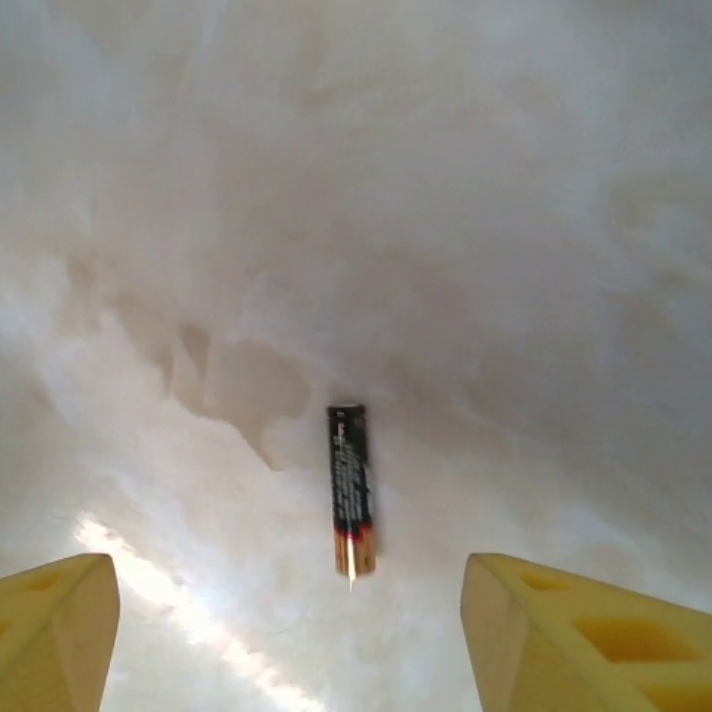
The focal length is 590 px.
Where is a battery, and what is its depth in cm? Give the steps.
Position in the image: (355, 542)
Endpoints: (347, 406), (357, 578)
Size in the image = sqrt((357 - 347)^2 + (578 - 406)^2) = 172 px
True size: about 4.6 cm
Distance from the camera = focal length * true size / size in the image = 590 * 4.6 / 172 = 15.8 cm
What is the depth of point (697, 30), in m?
0.142
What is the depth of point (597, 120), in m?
0.145
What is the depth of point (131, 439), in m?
0.161
